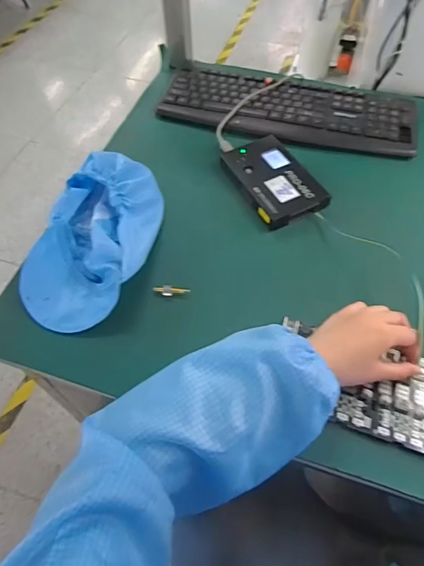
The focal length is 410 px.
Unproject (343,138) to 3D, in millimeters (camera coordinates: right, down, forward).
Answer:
(215, -237, 642)

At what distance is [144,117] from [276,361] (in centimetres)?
50.5

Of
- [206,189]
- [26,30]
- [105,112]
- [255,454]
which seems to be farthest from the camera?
[26,30]

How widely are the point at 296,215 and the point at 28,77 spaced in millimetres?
1940

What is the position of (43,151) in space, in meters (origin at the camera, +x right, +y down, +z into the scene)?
(-0.681, -0.537, 1.629)

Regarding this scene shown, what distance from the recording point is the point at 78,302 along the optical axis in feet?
1.65

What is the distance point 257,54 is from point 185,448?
2332 mm

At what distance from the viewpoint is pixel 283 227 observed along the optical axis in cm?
57.0

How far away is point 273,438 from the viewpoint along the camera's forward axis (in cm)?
40.2

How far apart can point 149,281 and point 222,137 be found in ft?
0.94

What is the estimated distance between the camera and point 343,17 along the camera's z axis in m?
1.63

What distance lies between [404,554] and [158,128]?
801mm

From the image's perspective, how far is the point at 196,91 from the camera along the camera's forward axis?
69.8 centimetres

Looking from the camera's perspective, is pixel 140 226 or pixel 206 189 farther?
pixel 206 189

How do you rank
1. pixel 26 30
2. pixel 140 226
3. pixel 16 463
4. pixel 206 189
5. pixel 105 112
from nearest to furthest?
pixel 140 226
pixel 206 189
pixel 16 463
pixel 105 112
pixel 26 30

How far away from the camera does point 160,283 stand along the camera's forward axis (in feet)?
1.71

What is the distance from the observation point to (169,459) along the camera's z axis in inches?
14.66

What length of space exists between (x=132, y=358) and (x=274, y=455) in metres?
0.19

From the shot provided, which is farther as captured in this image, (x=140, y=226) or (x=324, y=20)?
(x=324, y=20)

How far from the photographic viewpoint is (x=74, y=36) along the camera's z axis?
7.003ft

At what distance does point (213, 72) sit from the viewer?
2.383 feet

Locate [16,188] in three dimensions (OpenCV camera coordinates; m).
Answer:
(-0.757, -0.371, 1.582)

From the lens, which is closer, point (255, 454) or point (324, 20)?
point (255, 454)
